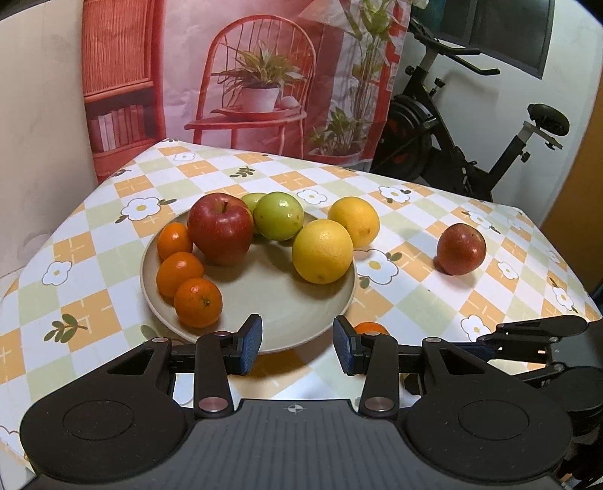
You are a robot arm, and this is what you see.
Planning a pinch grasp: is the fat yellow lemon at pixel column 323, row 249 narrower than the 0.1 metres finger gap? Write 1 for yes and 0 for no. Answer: 1
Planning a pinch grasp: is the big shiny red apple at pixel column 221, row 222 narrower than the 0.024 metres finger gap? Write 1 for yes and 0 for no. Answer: 0
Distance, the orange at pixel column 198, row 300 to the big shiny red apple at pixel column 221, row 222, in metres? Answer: 0.072 metres
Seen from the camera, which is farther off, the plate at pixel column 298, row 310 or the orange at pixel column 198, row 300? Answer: The plate sits farther back.
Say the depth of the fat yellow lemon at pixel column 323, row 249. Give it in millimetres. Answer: It's about 236 millimetres away.
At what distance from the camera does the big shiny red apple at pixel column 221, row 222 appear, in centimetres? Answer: Maybe 23.2 centimetres.
